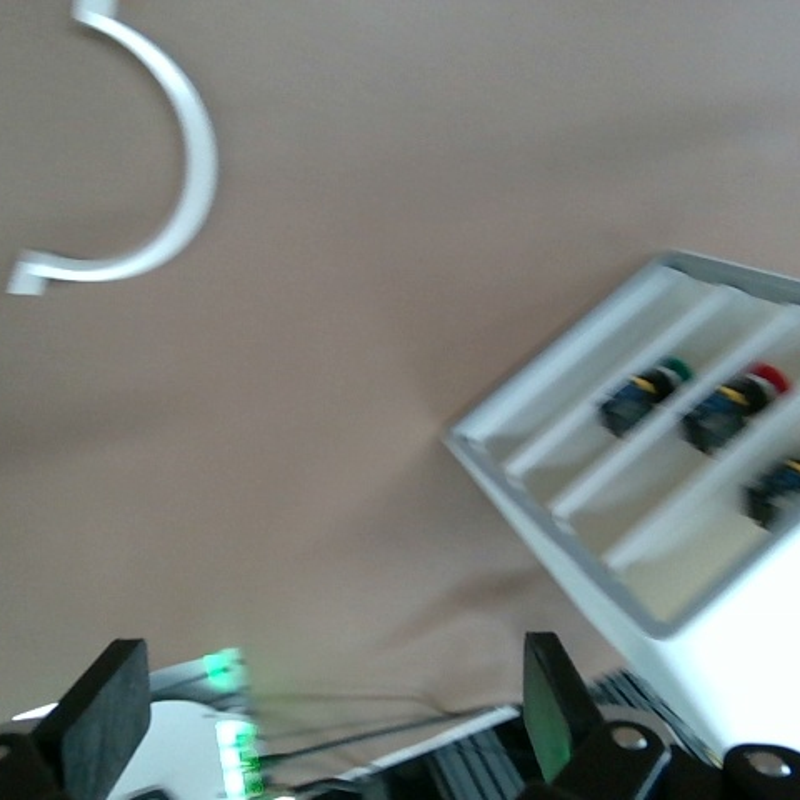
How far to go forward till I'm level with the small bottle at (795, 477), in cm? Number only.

26.9

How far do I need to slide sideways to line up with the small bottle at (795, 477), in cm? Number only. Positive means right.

29.1

